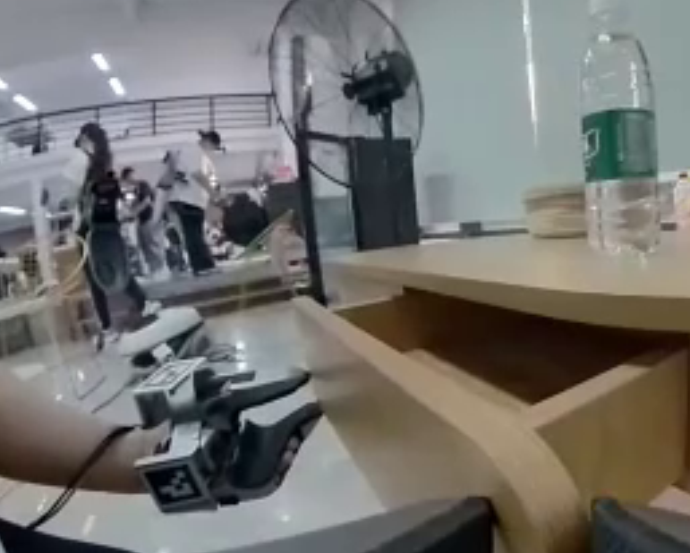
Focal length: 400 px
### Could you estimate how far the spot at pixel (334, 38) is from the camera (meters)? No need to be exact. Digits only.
1.9

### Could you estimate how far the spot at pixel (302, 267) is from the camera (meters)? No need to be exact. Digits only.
4.3

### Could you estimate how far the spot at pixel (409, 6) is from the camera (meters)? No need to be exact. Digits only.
3.3

